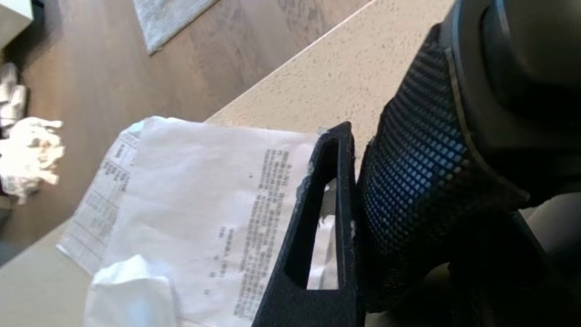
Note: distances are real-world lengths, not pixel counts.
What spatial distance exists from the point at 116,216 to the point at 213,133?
16.3 centimetres

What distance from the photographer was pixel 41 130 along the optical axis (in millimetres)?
2276

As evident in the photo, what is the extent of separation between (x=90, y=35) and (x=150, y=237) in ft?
6.795

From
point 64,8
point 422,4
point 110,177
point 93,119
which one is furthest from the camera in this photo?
point 64,8

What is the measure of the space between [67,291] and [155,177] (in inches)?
7.43

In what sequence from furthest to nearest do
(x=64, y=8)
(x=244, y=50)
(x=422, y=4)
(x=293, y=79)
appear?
(x=64, y=8) → (x=244, y=50) → (x=293, y=79) → (x=422, y=4)

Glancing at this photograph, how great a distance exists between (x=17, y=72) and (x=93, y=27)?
0.527m

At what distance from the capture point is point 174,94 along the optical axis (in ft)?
6.496

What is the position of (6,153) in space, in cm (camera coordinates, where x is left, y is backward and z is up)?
(122.8, -225.4, 4.6)

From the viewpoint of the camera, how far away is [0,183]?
2316 millimetres

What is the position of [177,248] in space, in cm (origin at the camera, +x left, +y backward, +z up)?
(12.3, -55.0, -9.3)

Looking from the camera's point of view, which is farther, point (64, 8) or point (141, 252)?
point (64, 8)

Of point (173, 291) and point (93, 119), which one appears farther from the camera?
point (93, 119)

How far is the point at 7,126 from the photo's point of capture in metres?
2.387

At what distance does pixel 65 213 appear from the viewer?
2.142m

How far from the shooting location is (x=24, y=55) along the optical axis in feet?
8.585

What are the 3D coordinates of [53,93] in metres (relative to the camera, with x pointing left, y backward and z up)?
(1.104, -2.408, 0.334)

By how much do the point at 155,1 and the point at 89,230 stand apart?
70.08 inches

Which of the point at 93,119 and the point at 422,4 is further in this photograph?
the point at 93,119

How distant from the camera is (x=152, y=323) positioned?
1.724 feet

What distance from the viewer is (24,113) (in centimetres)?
247.1

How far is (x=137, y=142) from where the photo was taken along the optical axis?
2.030 feet

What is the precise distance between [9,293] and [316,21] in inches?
50.92
